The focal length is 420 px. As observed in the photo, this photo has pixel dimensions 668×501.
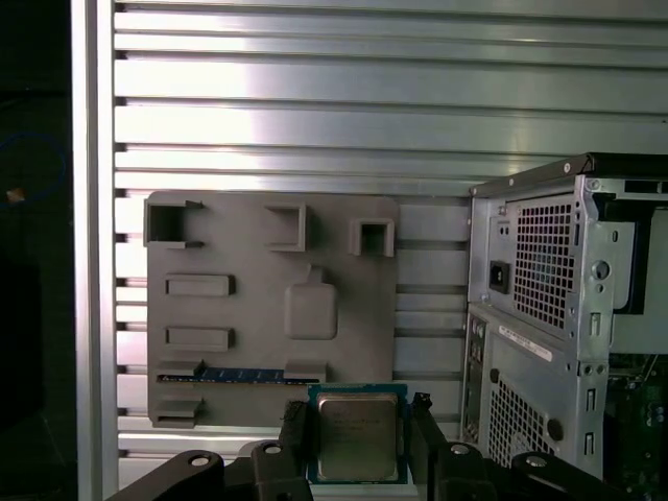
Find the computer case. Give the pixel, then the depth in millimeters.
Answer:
[532, 314], 276 millimeters

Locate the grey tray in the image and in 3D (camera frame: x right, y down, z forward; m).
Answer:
[252, 314], at (-0.071, 0.052, 0.365)

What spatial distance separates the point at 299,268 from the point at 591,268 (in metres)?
0.226

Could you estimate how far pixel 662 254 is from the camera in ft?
0.694

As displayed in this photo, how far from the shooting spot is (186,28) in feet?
1.172

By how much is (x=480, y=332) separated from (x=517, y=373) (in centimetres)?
7.0

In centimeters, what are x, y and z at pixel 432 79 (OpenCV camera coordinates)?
(8.8, -15.5, 36.1)

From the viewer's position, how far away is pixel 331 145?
0.364 m

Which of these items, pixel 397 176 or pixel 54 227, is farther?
pixel 54 227

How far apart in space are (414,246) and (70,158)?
120.9 cm

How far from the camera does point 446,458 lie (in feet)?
0.318

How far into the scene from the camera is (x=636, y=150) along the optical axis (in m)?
0.367

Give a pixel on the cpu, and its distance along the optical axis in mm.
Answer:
(357,436), 143 mm

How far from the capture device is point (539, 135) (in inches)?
14.35

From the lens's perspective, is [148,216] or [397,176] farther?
[397,176]

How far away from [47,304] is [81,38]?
112.1cm

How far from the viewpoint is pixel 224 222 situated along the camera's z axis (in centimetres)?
36.1

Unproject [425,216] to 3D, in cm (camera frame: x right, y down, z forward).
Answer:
(8.3, -3.5, 36.8)

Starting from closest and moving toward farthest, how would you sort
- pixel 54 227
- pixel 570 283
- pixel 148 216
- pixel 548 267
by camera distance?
1. pixel 570 283
2. pixel 548 267
3. pixel 148 216
4. pixel 54 227

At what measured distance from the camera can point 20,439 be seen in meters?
1.253
